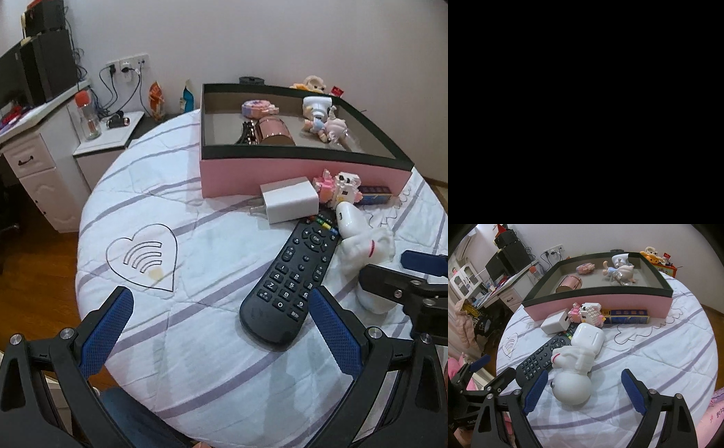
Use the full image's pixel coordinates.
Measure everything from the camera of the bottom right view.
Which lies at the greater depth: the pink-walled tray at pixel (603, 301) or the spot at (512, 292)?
spot at (512, 292)

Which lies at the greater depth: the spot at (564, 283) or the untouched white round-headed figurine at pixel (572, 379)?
spot at (564, 283)

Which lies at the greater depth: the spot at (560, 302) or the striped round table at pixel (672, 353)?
spot at (560, 302)

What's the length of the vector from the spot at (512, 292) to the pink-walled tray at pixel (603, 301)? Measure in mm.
1025

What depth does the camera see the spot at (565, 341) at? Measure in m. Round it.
0.17

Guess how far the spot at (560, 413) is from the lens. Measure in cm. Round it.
12

